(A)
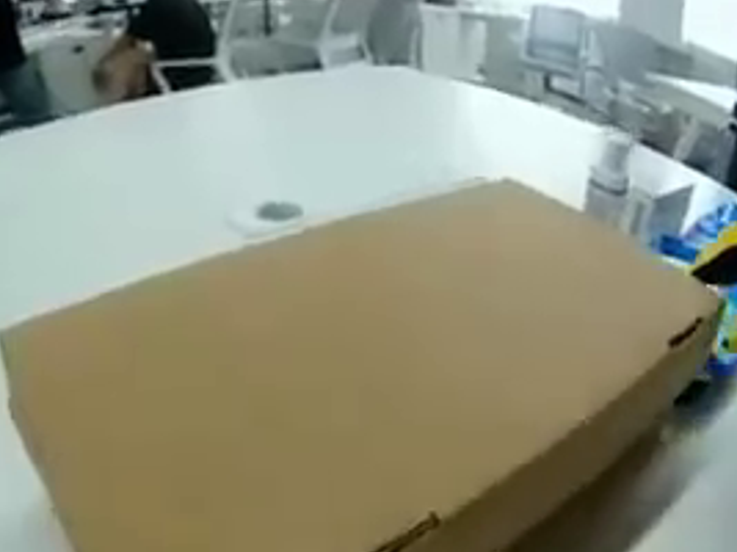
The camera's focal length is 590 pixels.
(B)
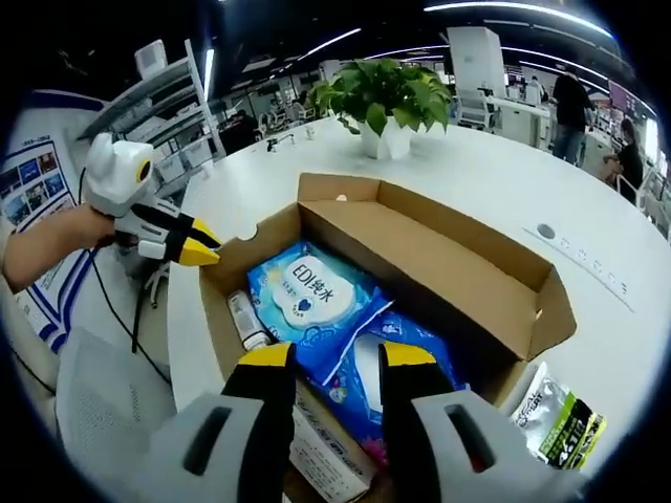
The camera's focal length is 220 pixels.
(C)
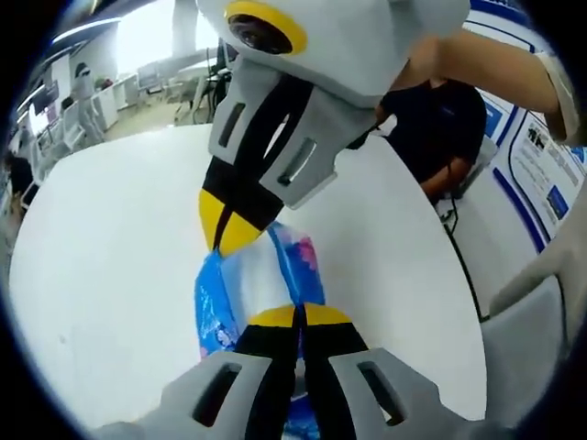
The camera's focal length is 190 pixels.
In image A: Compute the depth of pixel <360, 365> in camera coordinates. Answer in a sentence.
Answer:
The camera sees pixel <360, 365> at a depth of 0.181 meters.
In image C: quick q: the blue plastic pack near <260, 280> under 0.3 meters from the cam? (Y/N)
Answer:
Y
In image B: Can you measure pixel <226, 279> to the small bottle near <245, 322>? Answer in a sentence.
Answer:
A string stretched from pixel <226, 279> to the small bottle near <245, 322> would measure 0.070 meters.
